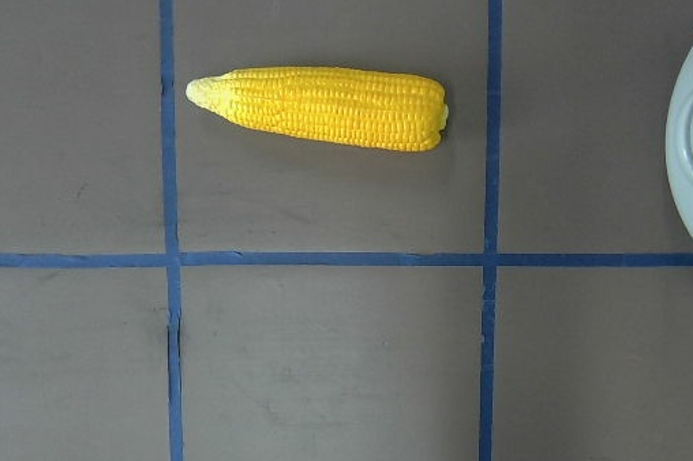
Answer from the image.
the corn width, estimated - 1.8 inches
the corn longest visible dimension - 7.2 inches
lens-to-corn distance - 16.6 inches
